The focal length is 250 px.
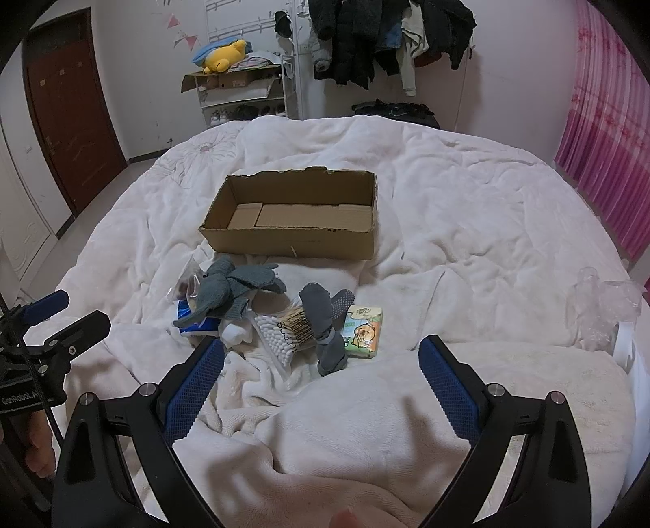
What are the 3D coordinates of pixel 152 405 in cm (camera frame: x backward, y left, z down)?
(-5.6, 5.3, 4.2)

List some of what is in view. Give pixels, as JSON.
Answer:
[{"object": "clothes rack", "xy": [292, 83]}, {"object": "blue packet", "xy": [206, 325]}, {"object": "brown door", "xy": [69, 117]}, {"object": "yellow plush", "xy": [223, 59]}, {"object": "tissue pack", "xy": [362, 331]}, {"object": "empty cardboard box", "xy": [292, 243]}]

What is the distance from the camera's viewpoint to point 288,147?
0.433 m

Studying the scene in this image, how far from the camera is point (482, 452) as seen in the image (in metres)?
0.040

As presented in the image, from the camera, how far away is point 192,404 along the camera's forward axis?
0.233 ft

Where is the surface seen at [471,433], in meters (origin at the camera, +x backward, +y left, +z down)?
(-0.057, -0.048, 0.053)

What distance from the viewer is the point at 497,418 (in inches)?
1.98

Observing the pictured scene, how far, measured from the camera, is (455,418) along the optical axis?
0.069 metres

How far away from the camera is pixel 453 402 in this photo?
7.2cm

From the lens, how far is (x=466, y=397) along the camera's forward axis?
65 mm

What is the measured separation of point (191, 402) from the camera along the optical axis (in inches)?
2.78
